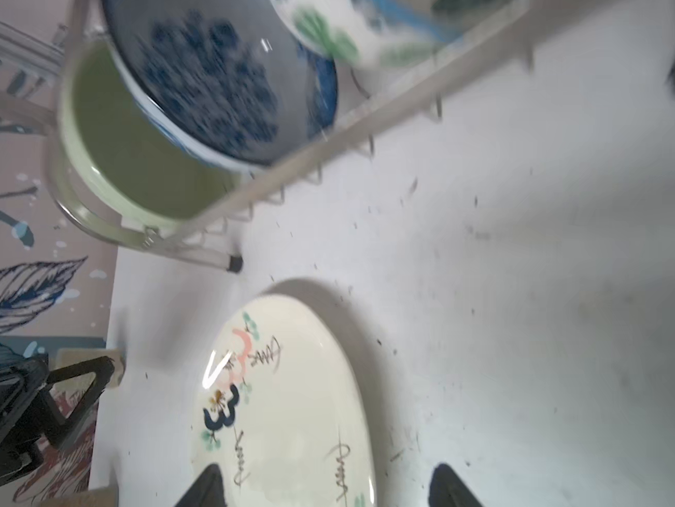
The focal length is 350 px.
Does the hand's line of travel pass the cream plate at (280, 426) at a distance of 5 centimeters or less?
1) Yes 2) No
Answer: 2) No
What move in the gripper's own frame would carry the fingertips to the blue-patterned bowl at (235, 91)?
1) 5.5 centimeters right, then 8.9 centimeters down, then 18.4 centimeters forward 2) 5.5 centimeters left, then 8.9 centimeters up, then 18.4 centimeters forward 3) 5.5 centimeters left, then 8.9 centimeters down, then 18.4 centimeters forward 4) 5.5 centimeters right, then 8.9 centimeters up, then 18.4 centimeters forward
Answer: 2) 5.5 centimeters left, then 8.9 centimeters up, then 18.4 centimeters forward
How far in front of the end effector tip, along its axis, is the cream plate at (280, 426)?
1) 2.7 centimeters 2) 4.4 centimeters 3) 7.1 centimeters 4) 11.5 centimeters
Answer: 4) 11.5 centimeters
